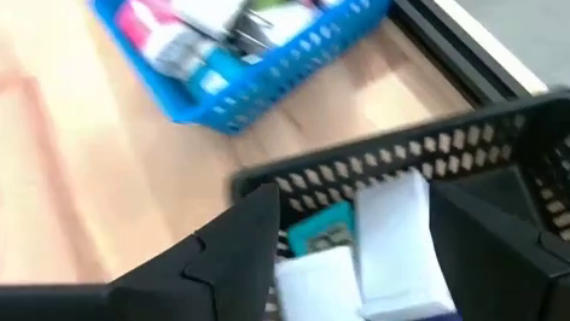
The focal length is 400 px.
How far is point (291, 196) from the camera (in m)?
0.188
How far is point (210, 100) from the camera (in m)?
0.185
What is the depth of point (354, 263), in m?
0.170
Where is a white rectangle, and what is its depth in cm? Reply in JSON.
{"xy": [320, 302], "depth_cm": 16.3}
